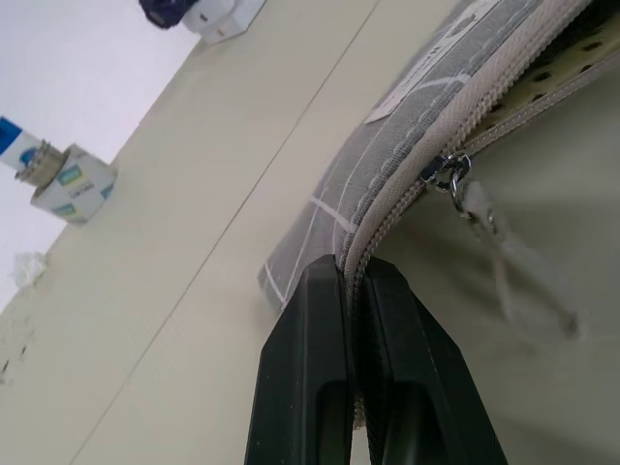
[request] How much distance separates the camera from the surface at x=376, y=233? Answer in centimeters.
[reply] approx. 7.9 cm
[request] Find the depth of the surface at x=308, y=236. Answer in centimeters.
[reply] approx. 11.4 cm
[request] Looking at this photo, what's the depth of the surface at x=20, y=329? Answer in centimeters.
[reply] approx. 44.9 cm
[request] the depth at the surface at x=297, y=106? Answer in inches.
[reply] approx. 11.1 in
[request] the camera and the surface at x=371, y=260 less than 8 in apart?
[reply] yes
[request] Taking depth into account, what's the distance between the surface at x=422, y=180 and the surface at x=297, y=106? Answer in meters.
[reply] approx. 0.223 m
